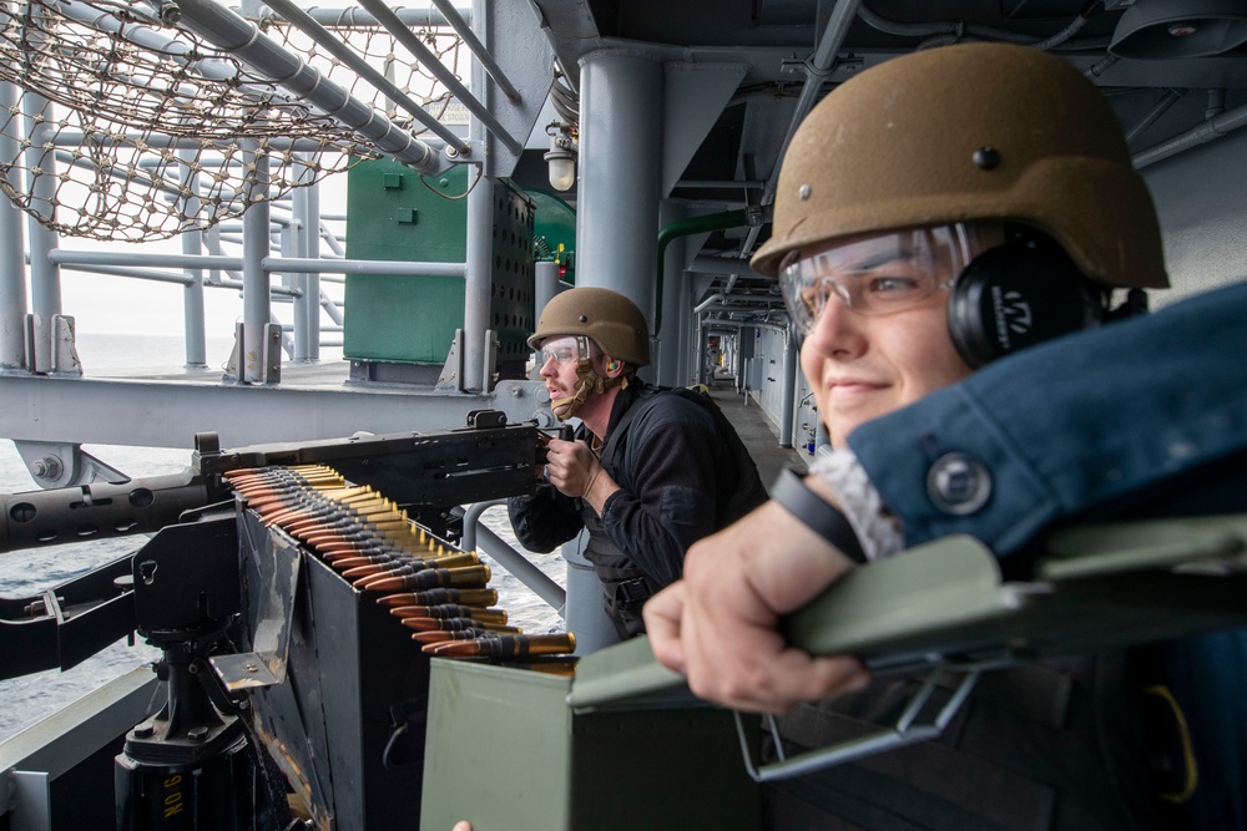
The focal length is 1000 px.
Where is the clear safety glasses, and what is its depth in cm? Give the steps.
Position in the image: (874, 273)
Edges: (784, 293), (969, 251)
Apparent size = √((969 − 784)² + (293 − 251)²) = 190 px
Real size ≈ 15.1 cm
Distance from the camera = focal length × real size / apparent size = 1000 × 15.1 / 190 = 79.5 cm
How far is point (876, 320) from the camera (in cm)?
79.2
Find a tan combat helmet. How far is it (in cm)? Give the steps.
Position in the image: (969, 160)
Edges: (793, 145), (1141, 178)
Apparent size = √((1141 − 793)² + (178 − 145)²) = 350 px
Real size ≈ 27.6 cm
Distance from the camera = focal length × real size / apparent size = 1000 × 27.6 / 350 = 78.9 cm
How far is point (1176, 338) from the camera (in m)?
0.544
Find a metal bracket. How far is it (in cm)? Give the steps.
Position in the image: (863, 743)
Edges: (748, 770), (973, 688)
Apparent size = √((973 − 748)² + (770 − 688)²) = 239 px
Real size ≈ 15.1 cm
Distance from the camera = focal length × real size / apparent size = 1000 × 15.1 / 239 = 63.2 cm
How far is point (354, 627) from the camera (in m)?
0.994
